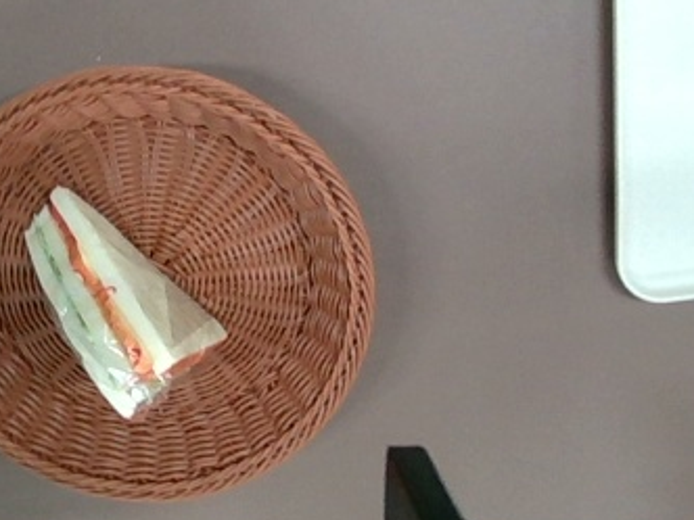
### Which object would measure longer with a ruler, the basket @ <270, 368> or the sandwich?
the basket

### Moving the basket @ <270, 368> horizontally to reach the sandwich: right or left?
left

